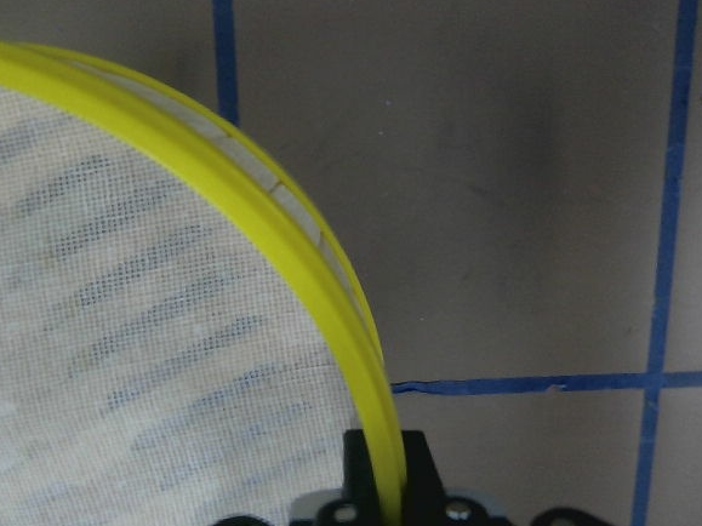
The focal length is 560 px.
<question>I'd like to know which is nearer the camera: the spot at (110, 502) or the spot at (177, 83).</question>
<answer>spot at (110, 502)</answer>
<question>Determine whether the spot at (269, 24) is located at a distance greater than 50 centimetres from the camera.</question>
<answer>nope</answer>
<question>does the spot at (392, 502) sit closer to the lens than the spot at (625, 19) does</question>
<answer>yep</answer>
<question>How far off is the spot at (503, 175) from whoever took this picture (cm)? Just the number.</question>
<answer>29.8</answer>
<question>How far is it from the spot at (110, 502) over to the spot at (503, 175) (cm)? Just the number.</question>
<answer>23.4</answer>
